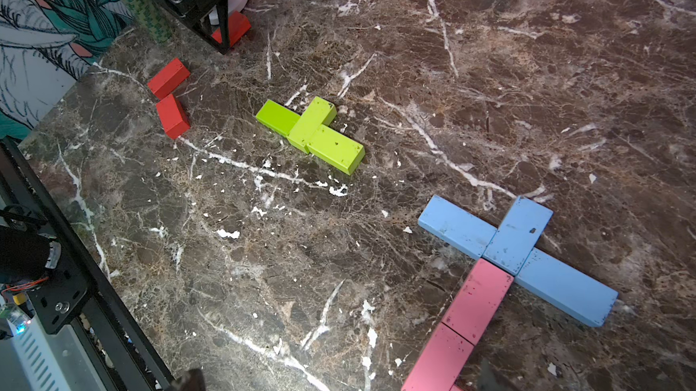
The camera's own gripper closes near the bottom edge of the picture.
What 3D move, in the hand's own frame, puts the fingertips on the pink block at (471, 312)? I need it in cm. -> right: 10.6 cm, then down: 6.5 cm, then forward: 10.4 cm
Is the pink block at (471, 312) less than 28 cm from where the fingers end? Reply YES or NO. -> YES
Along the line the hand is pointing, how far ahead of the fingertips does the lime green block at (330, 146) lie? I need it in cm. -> 23.9 cm
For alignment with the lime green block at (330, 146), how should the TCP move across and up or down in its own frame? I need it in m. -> left: 0.011 m, then up: 0.031 m
